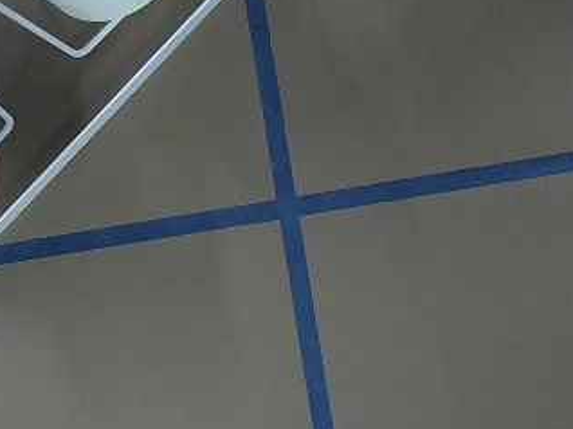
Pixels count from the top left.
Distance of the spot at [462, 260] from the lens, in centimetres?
The spot at [462, 260] sits about 40.8 cm away.
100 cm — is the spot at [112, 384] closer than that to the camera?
yes
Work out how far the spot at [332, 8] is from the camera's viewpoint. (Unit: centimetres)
Around 41.8 cm.
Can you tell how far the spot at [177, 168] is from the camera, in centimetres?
41.4 cm.
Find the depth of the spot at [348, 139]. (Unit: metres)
It's roughly 0.413 m from the lens.
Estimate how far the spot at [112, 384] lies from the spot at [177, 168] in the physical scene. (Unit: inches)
Estimated: 4.3 in.
